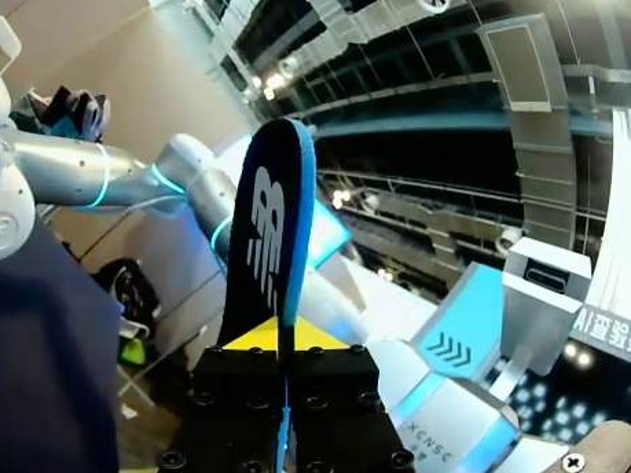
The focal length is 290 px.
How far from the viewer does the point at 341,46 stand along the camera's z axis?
3.981 m

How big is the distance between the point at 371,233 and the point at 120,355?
656.9 cm

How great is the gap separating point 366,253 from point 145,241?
21.485 feet

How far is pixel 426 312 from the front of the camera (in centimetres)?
267.8

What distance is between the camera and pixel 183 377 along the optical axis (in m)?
2.052

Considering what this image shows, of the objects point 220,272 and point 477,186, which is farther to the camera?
point 477,186

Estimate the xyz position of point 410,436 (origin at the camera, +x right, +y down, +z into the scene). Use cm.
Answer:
(14.8, 30.3, 34.6)

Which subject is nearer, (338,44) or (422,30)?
(422,30)

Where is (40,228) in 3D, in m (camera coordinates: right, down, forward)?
(-0.849, 0.006, 0.604)

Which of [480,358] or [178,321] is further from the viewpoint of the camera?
[178,321]

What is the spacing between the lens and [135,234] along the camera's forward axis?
1.872 m

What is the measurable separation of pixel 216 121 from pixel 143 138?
59.2 cm

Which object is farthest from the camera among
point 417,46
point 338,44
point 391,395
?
point 338,44

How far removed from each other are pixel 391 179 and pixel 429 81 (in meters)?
2.525

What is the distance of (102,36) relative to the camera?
1478mm

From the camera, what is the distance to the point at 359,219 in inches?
307.92

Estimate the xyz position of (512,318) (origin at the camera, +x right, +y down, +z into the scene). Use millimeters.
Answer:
(403, 176, 481)

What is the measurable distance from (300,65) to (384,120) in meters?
1.965

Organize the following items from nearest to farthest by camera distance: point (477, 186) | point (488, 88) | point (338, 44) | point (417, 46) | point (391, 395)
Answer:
point (391, 395), point (488, 88), point (417, 46), point (338, 44), point (477, 186)

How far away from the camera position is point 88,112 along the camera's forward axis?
3.867ft

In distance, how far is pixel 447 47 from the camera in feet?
10.777

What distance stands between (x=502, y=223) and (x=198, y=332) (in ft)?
17.425

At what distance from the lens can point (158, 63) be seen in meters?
1.769
